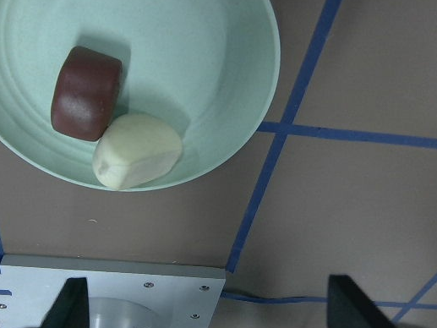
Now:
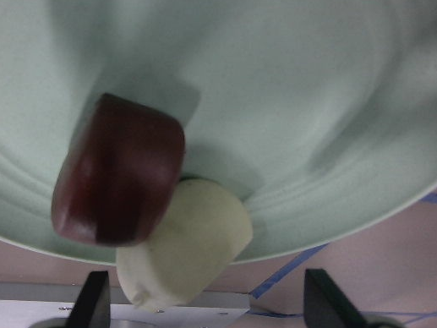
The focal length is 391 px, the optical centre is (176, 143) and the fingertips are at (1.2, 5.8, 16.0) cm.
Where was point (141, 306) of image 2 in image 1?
[103, 176]
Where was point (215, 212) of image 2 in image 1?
[153, 127]
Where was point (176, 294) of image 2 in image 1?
[122, 158]
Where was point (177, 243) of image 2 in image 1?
[125, 134]
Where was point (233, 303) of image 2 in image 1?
[211, 274]
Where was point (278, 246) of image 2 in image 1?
[206, 165]
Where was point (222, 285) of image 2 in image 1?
[198, 255]
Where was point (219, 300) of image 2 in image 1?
[199, 272]
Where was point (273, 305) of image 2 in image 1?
[249, 287]
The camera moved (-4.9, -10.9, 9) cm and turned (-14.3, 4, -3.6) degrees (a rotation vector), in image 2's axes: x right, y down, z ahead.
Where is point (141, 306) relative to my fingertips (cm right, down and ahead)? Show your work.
Match in image 1: (103, 176)
Lens distortion: small
With the camera's turn undone = (103, 176) rotated by (14.3, -4, 3.6) degrees = (74, 72)
Shift in y = 72 - 306 = -234 px
Pixels from centre = 72 - 143 = -71 px
Depth = (focal length × move down - pixels from centre × move ahead) / shift = (391 × (-10.9) - (-71) × 9) / (-234) = (-4261.9 - (-639)) / (-234) = -3622.9 / (-234) = 15.5 cm
Right of the camera = (x - centre x) × depth / focal length = (141 - 176) × 15.5 / 391 = -1.4 cm
Down from the camera = (y - centre y) × depth / focal length = (306 - 143) × 15.5 / 391 = 6.5 cm
Offset = (right, down, depth) - fingertips = (-1.4, 6.5, 15.5) - (1.2, 5.8, 16.0) = (-2.6, 0.7, -0.5) cm
Would the fingertips close on that exact spot? maybe
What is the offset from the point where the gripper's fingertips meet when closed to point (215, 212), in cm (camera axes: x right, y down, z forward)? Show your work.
Match in image 1: (153, 127)
Lens distortion: small
With the camera's turn undone = (153, 127) rotated by (14.3, -4, 3.6) degrees = (128, 23)
Shift in y = 23 - 212 = -189 px
Pixels from centre = 23 - 143 = -120 px
Depth = (focal length × move down - pixels from centre × move ahead) / shift = (391 × (-10.9) - (-120) × 9) / (-189) = (-4261.9 - (-1080)) / (-189) = -3181.9 / (-189) = 16.8 cm
Right of the camera = (x - centre x) × depth / focal length = (215 - 176) × 16.8 / 391 = 1.7 cm
Down from the camera = (y - centre y) × depth / focal length = (212 - 143) × 16.8 / 391 = 3.0 cm
Offset = (right, down, depth) - fingertips = (1.7, 3.0, 16.8) - (1.2, 5.8, 16.0) = (0.5, -2.8, 0.8) cm
Would the fingertips close on that exact spot? no
